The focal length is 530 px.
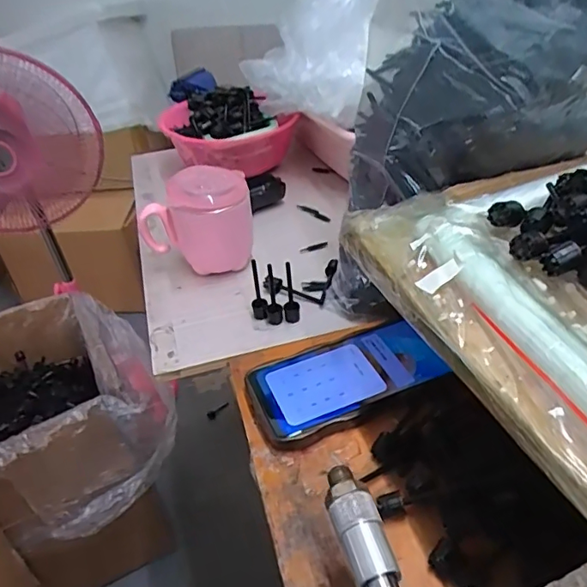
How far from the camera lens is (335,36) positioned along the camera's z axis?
2.015 ft

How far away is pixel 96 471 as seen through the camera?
82.1 centimetres

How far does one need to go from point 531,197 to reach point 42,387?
90.1cm

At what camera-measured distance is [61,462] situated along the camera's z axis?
2.528 ft

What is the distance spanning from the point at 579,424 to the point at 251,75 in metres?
0.550

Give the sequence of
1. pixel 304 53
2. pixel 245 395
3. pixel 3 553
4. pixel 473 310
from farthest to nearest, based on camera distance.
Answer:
1. pixel 3 553
2. pixel 304 53
3. pixel 245 395
4. pixel 473 310

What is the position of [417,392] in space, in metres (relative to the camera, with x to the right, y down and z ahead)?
(0.094, 0.075, 0.400)

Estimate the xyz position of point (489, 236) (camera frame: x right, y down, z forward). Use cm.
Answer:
(11.4, -3.3, 30.8)

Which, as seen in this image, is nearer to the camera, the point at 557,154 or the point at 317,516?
the point at 317,516

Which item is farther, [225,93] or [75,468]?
[75,468]

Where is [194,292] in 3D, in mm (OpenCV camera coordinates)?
(-101, -1, 542)

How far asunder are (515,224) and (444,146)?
0.368 feet

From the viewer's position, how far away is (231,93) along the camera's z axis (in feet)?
2.285

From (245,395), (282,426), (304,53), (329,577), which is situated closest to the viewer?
(329,577)

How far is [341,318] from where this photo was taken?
0.493 metres

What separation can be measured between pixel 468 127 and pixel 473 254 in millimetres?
139

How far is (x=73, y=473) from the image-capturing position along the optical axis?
0.792 metres

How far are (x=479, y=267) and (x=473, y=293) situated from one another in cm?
1.9

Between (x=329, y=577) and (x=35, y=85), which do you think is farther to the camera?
(x=35, y=85)

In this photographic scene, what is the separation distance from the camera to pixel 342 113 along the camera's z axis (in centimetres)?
60.8

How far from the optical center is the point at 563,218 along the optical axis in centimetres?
29.1

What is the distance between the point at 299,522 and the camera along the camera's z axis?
337 mm
